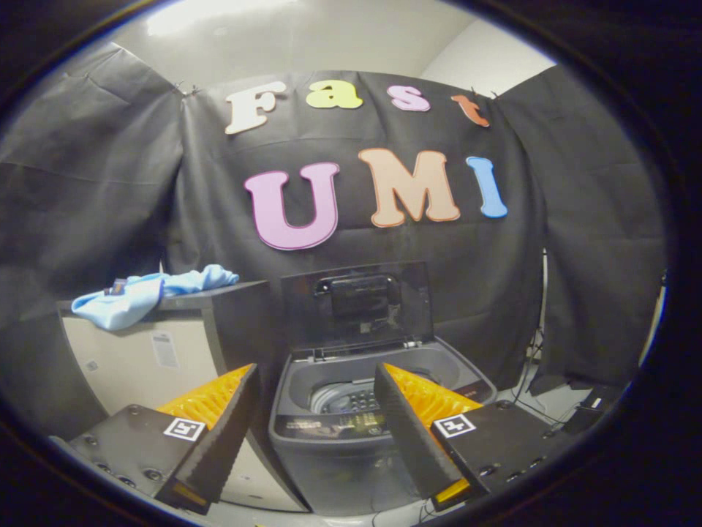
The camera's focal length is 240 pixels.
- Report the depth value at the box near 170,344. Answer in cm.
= 21.1
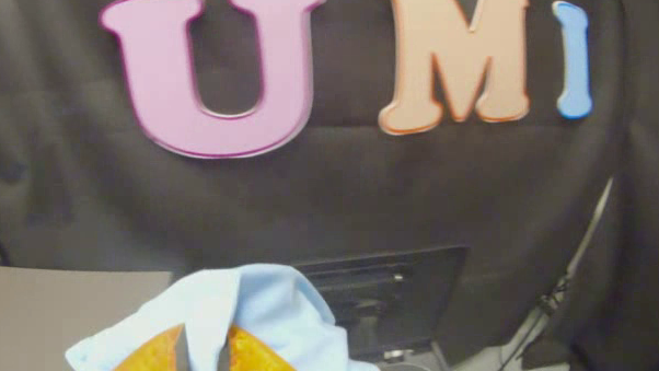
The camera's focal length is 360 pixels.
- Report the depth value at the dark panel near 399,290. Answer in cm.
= 41.8
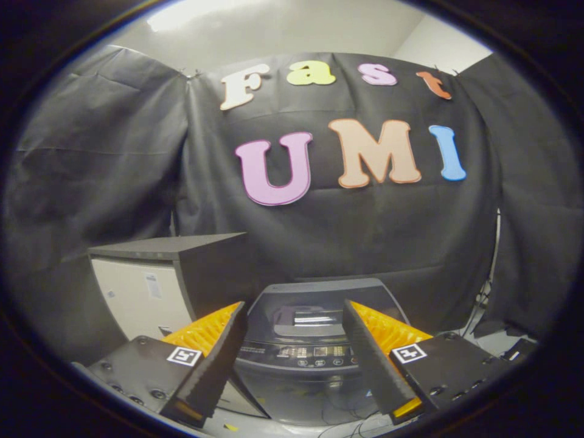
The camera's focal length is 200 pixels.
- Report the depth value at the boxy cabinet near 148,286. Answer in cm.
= 25.5
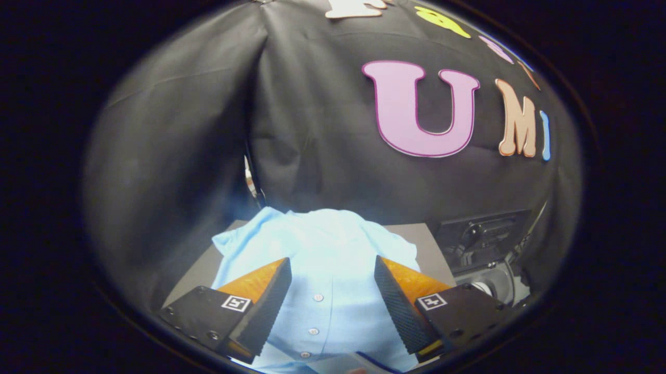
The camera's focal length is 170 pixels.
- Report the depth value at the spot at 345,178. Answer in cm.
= 45.1
